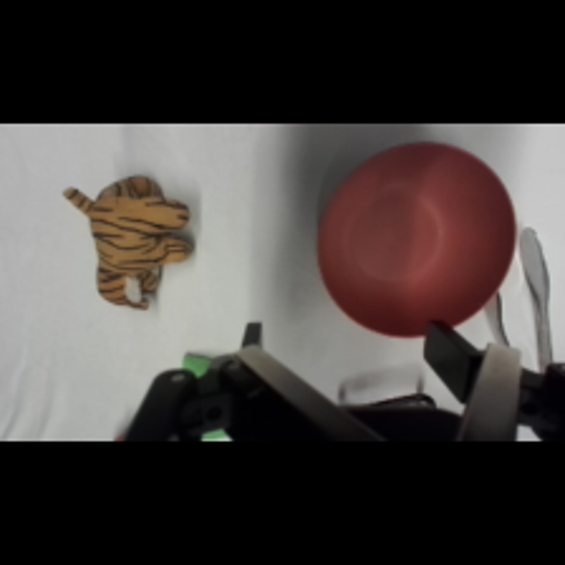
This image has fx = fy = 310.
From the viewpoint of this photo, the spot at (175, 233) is 34.2 cm away.
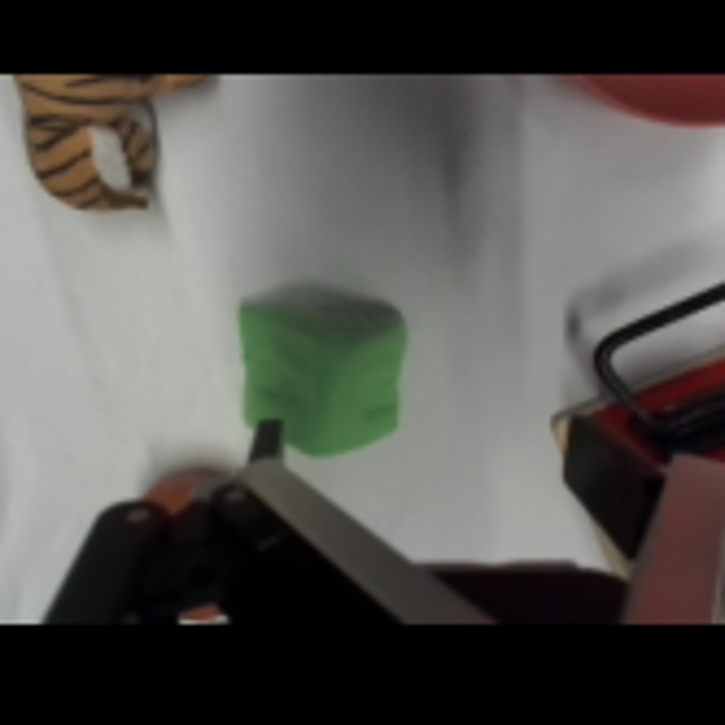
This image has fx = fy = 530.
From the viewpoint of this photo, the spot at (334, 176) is 28.8 cm away.
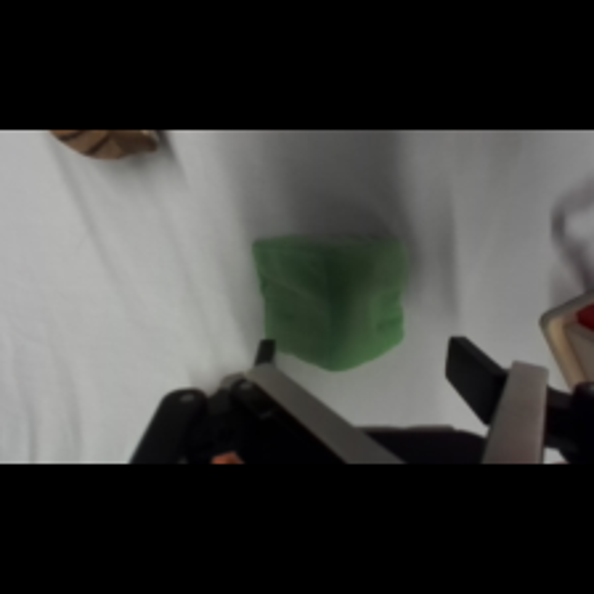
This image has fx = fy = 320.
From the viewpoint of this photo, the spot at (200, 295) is 22.9 cm away.
